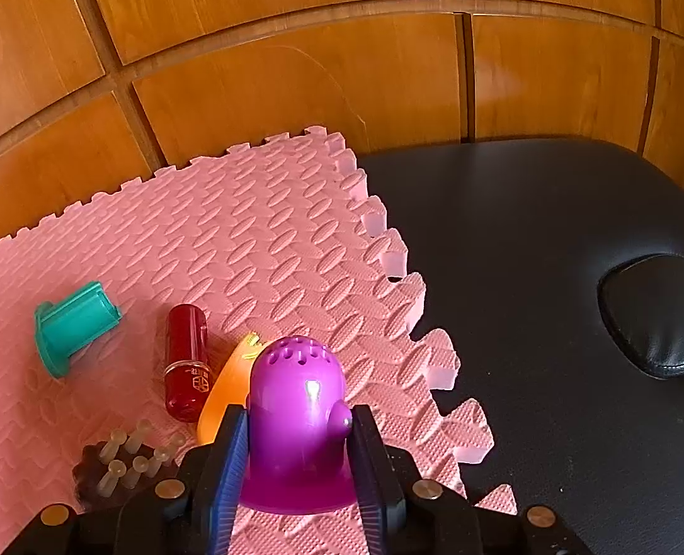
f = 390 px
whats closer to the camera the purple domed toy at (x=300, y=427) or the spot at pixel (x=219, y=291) purple domed toy at (x=300, y=427)
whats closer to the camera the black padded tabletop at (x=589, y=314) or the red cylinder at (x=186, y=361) red cylinder
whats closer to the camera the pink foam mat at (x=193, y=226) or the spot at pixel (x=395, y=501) spot at pixel (x=395, y=501)
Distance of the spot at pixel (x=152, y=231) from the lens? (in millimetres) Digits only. 325
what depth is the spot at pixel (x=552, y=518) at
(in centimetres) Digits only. 6.3
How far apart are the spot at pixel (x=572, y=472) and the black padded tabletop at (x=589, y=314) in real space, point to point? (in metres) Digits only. 0.121
